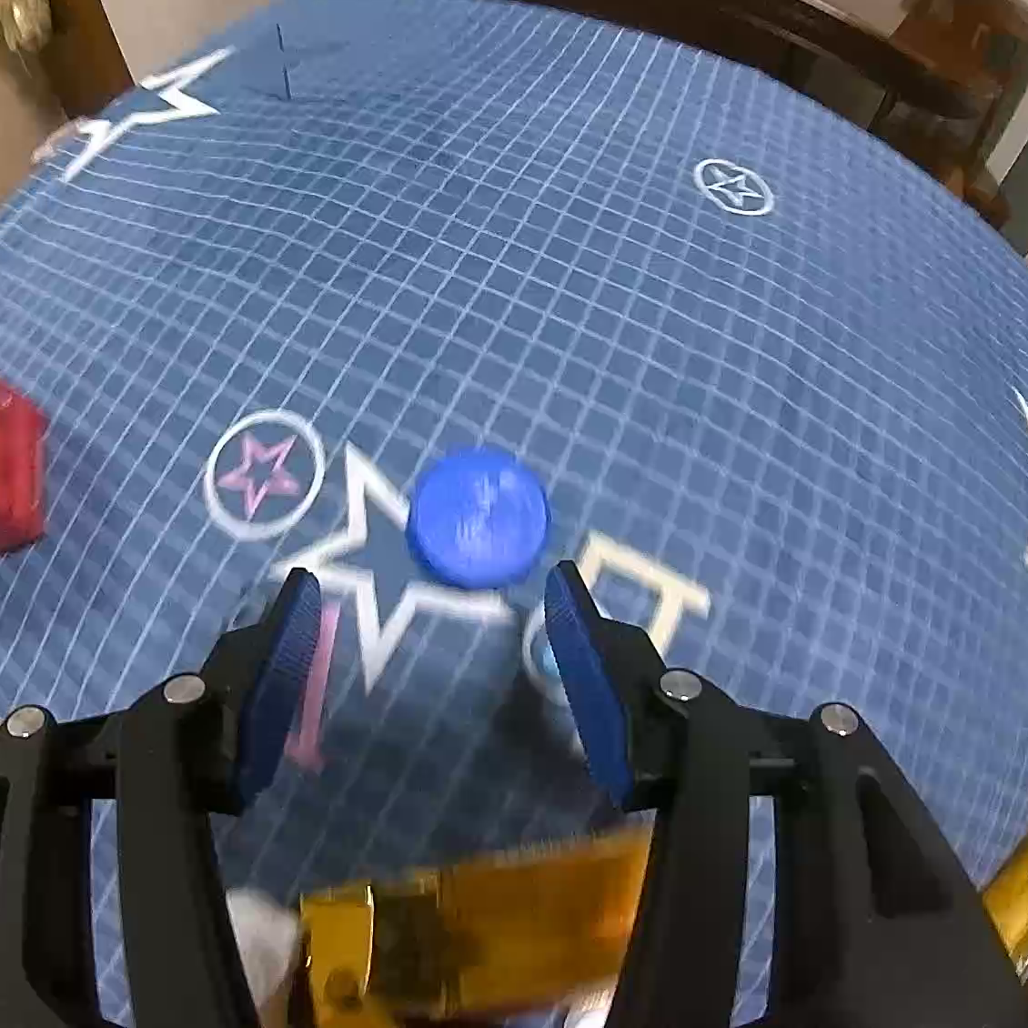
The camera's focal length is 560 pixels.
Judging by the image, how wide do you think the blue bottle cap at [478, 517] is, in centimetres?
3.4 cm
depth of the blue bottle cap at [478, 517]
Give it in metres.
0.134 m
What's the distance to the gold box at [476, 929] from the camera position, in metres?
0.090 m
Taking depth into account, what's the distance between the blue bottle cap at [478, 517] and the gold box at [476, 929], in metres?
0.101 m
